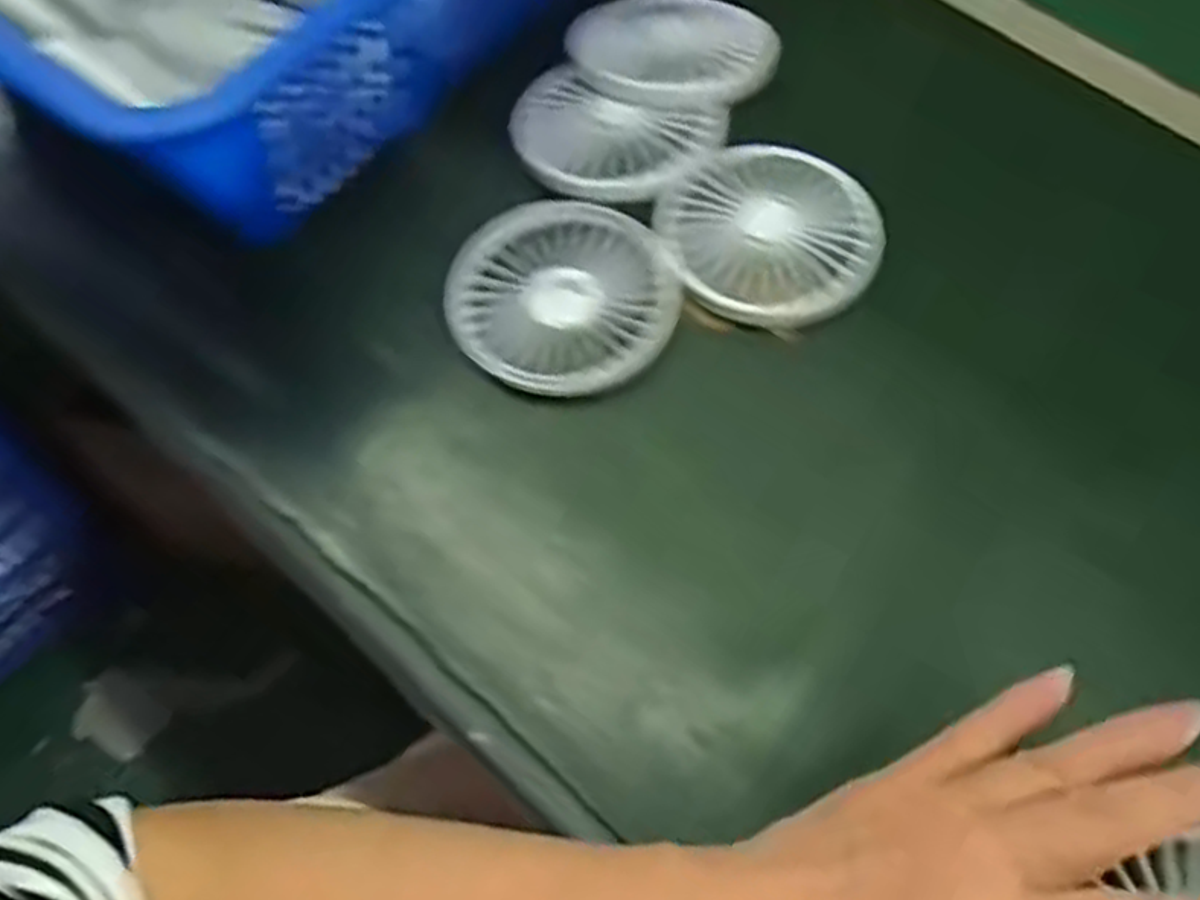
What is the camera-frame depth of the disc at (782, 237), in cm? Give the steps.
Edge pixels: (651, 223), (884, 224)
Real size across the line of sight ≈ 9.8 cm
Size in pixels = sqrt((884 - 651)^2 + (224 - 223)^2) = 233 px
Focal length ≈ 1030 px
Depth = focal length * real size / size in pixels = 1030 * 9.8 / 233 = 43.3 cm
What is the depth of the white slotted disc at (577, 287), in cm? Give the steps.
Edge pixels: (443, 298), (683, 298)
Real size across the line of sight ≈ 10.0 cm
Size in pixels = 683 - 443 = 240 px
Depth = focal length * real size / size in pixels = 1030 * 10.0 / 240 = 42.9 cm
